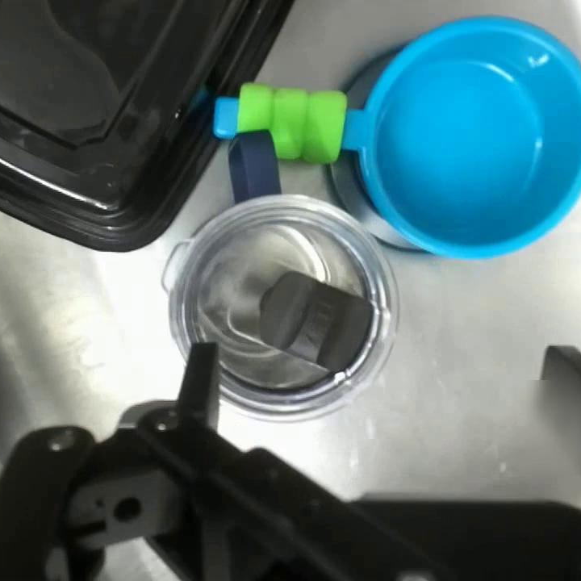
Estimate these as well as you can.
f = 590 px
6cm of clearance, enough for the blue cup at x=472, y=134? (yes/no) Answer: no
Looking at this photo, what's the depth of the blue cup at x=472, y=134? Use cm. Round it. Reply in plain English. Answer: The depth at the blue cup at x=472, y=134 is 33cm.
